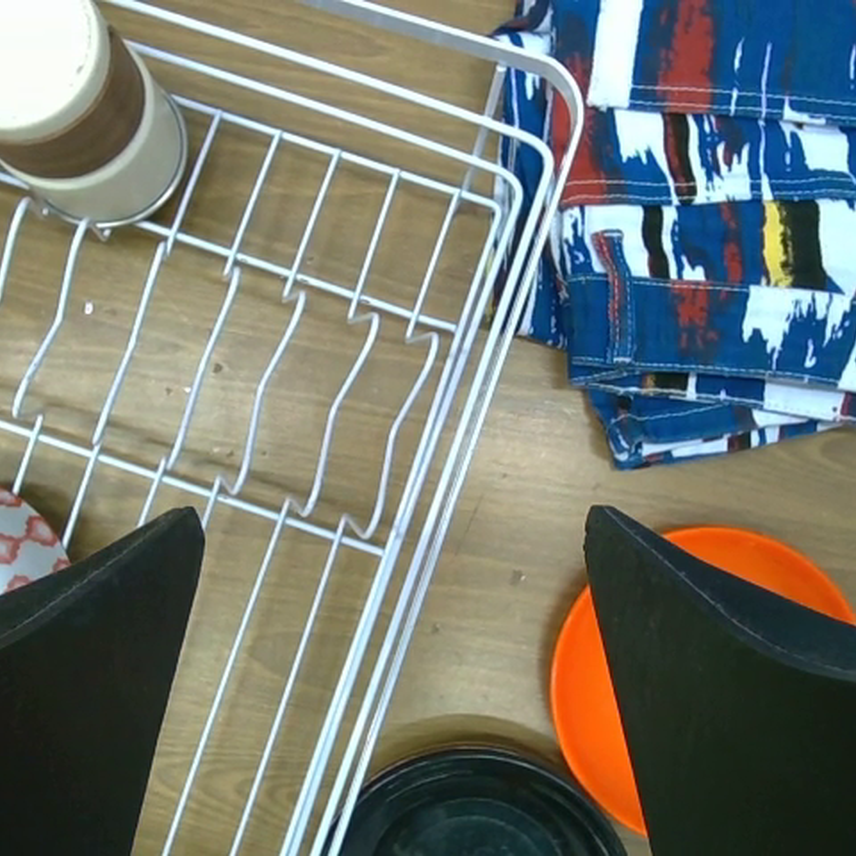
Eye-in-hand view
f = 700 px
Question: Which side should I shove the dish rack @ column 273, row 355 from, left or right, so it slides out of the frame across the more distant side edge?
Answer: left

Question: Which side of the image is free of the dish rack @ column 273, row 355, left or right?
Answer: right

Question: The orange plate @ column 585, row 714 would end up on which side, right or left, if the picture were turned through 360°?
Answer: right

